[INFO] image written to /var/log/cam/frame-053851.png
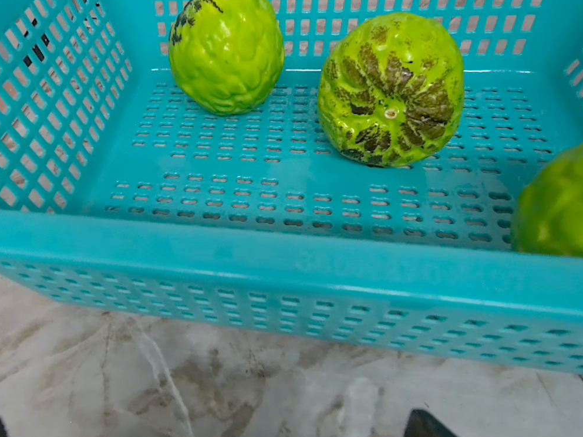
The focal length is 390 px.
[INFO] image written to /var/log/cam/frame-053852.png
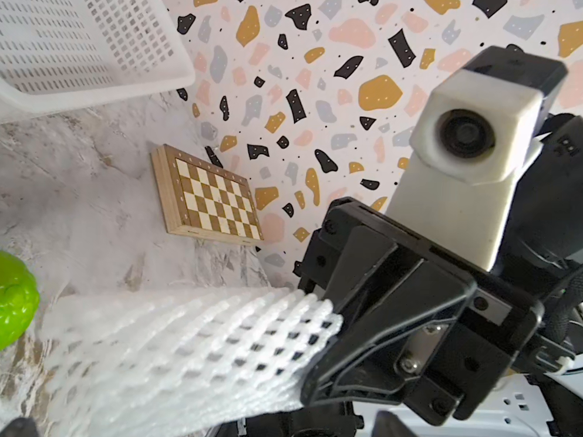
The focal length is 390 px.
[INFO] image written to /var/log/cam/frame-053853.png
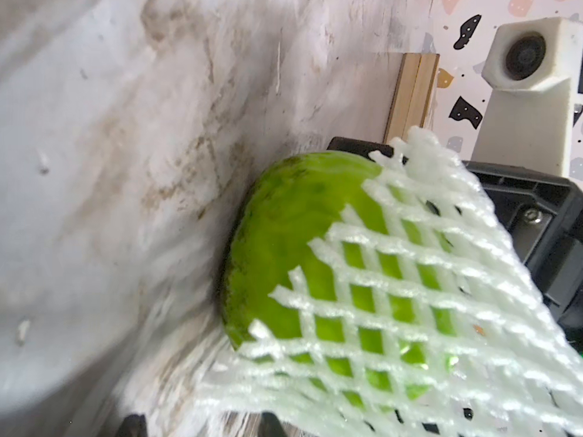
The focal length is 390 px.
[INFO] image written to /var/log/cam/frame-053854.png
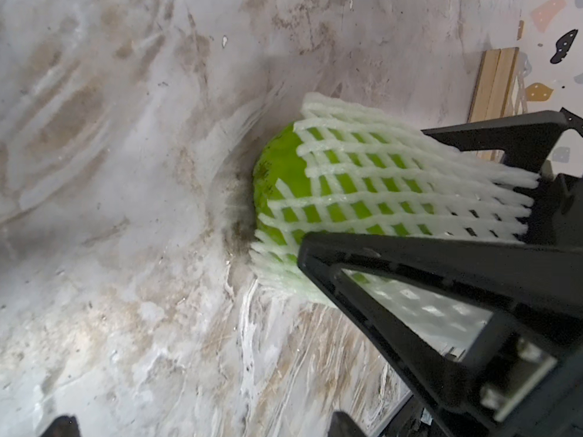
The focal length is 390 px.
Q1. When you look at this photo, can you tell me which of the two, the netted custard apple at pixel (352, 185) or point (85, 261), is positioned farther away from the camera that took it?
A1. The netted custard apple at pixel (352, 185).

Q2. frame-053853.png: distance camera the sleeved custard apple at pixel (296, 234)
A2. Approximately 104 millimeters.

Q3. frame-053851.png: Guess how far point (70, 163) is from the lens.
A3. Approximately 206 millimeters.

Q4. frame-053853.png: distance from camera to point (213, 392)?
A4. Approximately 121 millimeters.

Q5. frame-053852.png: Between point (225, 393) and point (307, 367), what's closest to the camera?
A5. Point (225, 393).

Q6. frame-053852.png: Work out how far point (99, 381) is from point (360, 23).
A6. Approximately 687 millimeters.

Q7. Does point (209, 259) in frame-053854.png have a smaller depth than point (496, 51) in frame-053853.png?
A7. Yep.

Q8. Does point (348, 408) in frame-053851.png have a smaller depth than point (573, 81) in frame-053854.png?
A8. Yep.

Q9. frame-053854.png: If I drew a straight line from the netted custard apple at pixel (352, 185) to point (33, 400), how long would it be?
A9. Approximately 127 millimeters.

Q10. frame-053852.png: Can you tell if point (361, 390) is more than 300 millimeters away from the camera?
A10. Nope.

